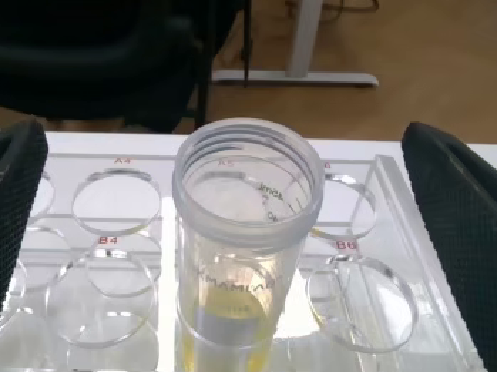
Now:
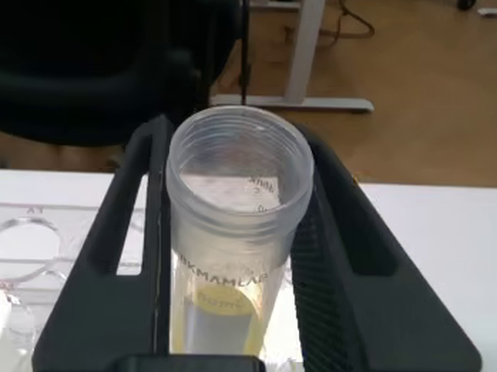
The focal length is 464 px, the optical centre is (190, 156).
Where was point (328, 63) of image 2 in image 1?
[331, 37]
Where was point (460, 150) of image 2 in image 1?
[466, 124]
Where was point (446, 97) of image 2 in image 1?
[451, 71]
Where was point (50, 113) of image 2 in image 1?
[48, 86]
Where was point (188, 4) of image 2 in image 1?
out of view
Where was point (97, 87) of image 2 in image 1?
[96, 58]
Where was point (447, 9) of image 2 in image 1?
out of view
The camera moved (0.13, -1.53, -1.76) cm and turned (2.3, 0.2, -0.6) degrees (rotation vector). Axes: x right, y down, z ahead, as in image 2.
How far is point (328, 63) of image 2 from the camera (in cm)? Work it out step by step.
In image 1: (331, 37)
Lens distortion: small
With the camera's turn undone = (331, 37) rotated by (-2.3, -0.2, 0.6) degrees = (329, 58)
Parallax in y = 58 − 63 = -5 px, too small to triangulate
Depth ≈ 195.3 cm
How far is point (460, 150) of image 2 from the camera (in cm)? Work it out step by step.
In image 1: (466, 124)
Lens distortion: small
With the camera's turn undone = (466, 124) rotated by (-2.3, -0.2, 0.6) degrees = (464, 146)
Parallax in x = 464 − 460 = 4 px, too small to triangulate
Depth ≈ 151.0 cm
